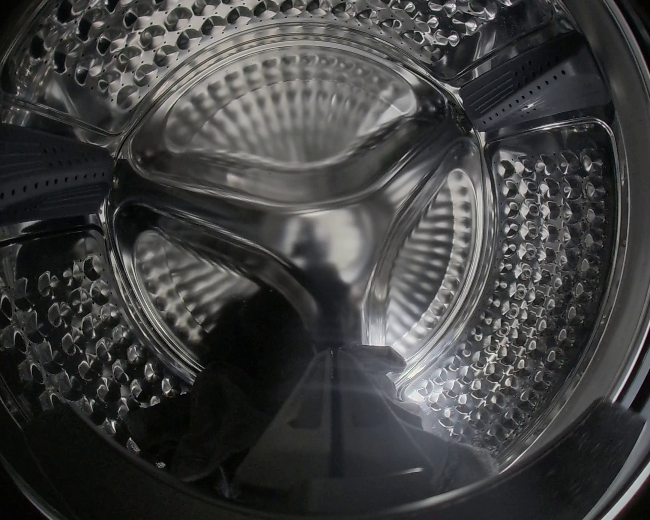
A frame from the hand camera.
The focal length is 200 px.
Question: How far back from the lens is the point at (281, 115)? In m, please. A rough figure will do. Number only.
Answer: 0.15

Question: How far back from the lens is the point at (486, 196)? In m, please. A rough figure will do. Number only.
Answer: 0.20

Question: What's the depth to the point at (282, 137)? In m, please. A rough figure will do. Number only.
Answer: 0.16

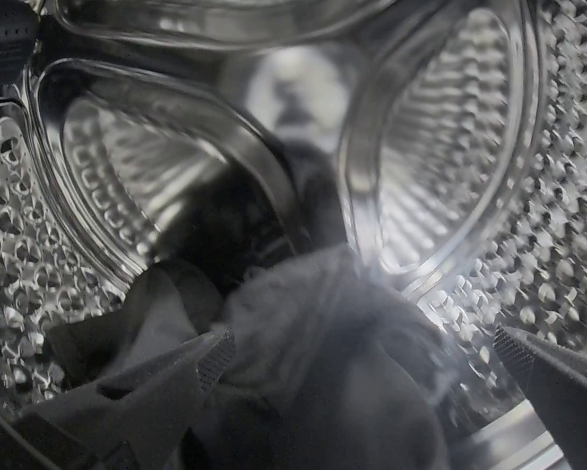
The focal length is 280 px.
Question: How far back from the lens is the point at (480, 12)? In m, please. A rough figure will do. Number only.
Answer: 0.15

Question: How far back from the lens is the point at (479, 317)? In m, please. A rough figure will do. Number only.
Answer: 0.22

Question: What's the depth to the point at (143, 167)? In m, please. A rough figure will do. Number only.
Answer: 0.24

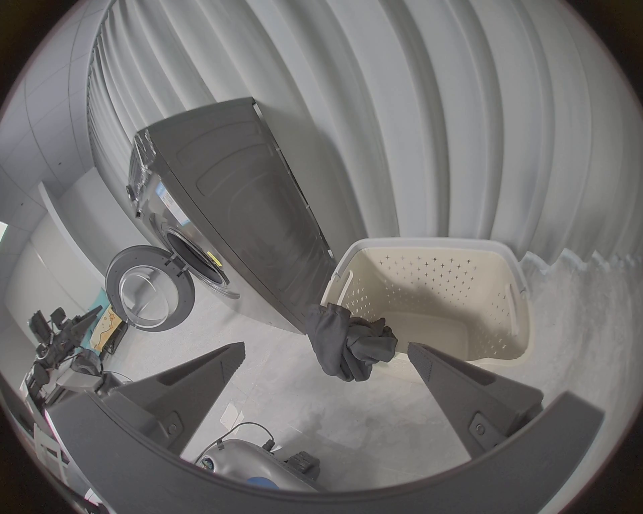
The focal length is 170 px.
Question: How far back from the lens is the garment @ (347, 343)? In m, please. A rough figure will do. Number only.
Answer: 0.26

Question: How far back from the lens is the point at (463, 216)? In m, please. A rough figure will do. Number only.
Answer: 0.48

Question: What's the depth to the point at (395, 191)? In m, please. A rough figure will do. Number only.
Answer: 0.59

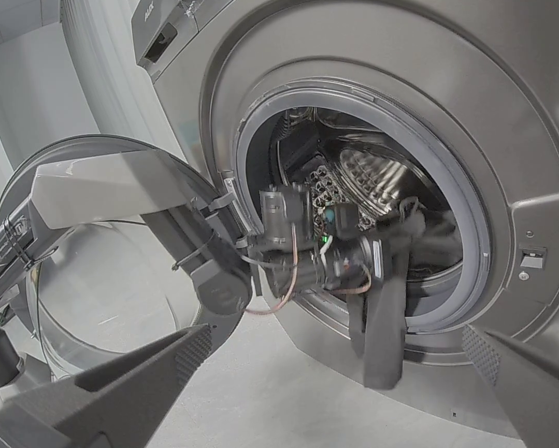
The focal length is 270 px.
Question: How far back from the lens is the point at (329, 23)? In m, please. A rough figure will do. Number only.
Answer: 0.16

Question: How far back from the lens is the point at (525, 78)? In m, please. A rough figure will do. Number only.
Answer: 0.09

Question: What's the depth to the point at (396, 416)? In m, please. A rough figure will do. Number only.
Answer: 0.47

